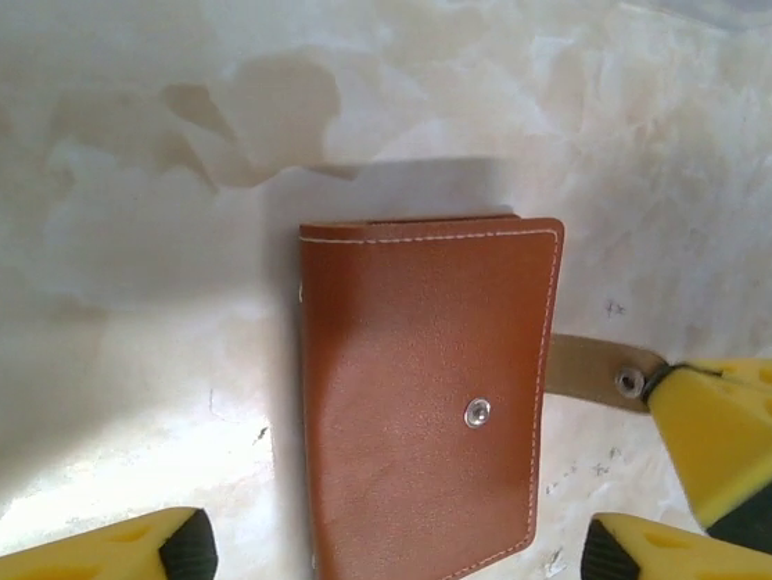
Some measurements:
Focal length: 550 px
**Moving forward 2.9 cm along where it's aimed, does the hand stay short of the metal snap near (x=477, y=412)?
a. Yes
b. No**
a

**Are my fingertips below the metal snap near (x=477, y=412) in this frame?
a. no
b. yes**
b

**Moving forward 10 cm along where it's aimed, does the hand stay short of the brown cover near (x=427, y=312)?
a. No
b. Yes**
a

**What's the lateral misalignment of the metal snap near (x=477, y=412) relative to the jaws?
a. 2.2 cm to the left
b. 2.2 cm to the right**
b

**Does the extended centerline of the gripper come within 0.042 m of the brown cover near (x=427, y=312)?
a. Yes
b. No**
a

